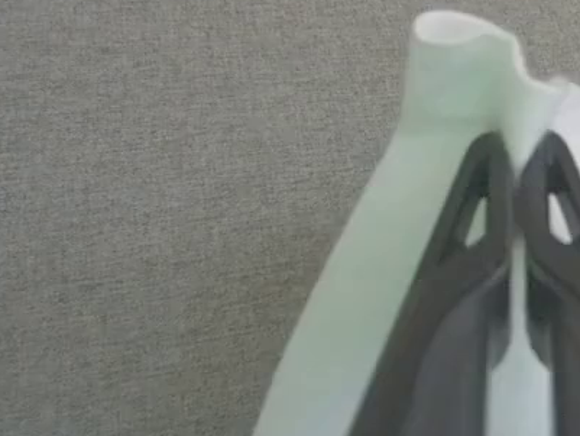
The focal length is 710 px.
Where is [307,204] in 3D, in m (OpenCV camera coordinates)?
(0.005, -0.004, 0.202)

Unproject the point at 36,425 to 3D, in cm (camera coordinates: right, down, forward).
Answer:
(-5.4, 4.5, 18.7)

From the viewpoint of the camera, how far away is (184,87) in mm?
215

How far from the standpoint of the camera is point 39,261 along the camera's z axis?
0.650 feet

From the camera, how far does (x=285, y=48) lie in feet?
0.724

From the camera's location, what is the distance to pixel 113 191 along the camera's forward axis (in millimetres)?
204

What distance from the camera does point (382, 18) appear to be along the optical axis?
22.6 centimetres

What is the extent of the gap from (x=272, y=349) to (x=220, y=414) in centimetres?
1.8

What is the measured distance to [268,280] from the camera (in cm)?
19.6

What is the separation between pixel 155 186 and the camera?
8.05 inches

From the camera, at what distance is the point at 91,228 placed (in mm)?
201

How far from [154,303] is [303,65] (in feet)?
0.256

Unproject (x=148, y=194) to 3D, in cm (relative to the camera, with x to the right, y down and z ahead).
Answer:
(-3.6, -0.7, 20.4)

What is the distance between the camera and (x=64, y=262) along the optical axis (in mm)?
198
